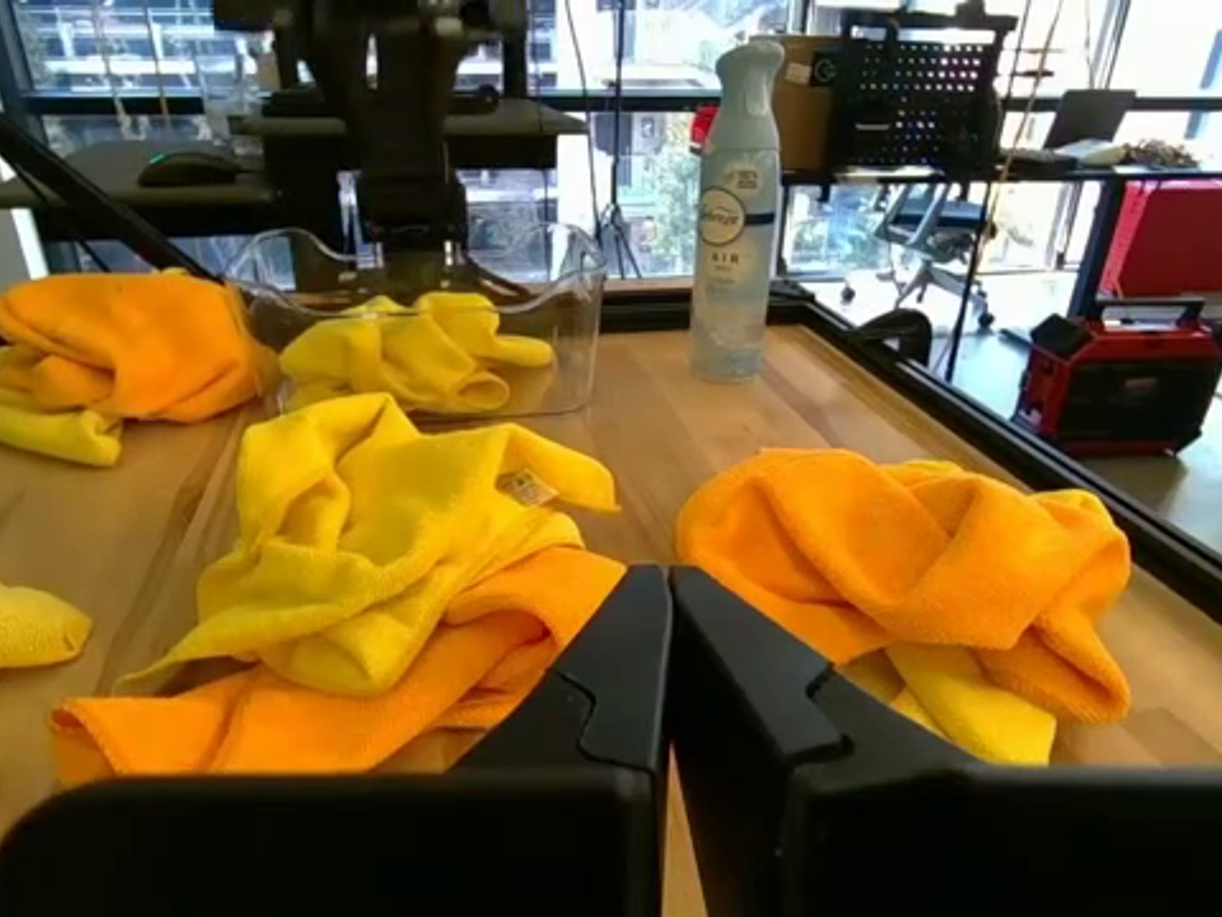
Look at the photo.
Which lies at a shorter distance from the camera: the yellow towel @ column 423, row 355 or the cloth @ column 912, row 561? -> the cloth
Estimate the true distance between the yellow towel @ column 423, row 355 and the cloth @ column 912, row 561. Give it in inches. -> 13.3 in
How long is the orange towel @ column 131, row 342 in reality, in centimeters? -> 15.6 cm
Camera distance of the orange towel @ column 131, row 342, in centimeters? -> 55.2 cm
